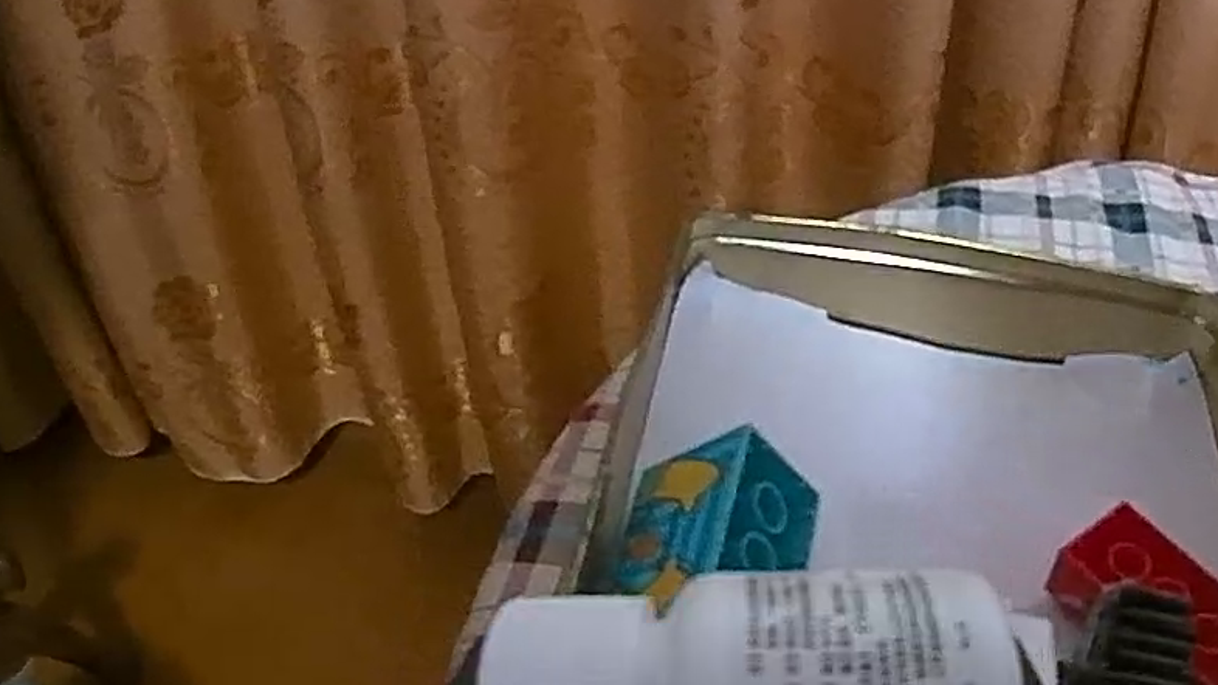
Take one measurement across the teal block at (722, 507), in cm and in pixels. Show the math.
Physical span ≈ 5.1 cm
Edges: (620, 530), (813, 488)
Apparent span = √((813 - 620)² + (530 - 488)²) = 198 px
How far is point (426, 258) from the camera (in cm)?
80.2
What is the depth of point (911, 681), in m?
0.09
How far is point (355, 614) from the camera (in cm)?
93.1
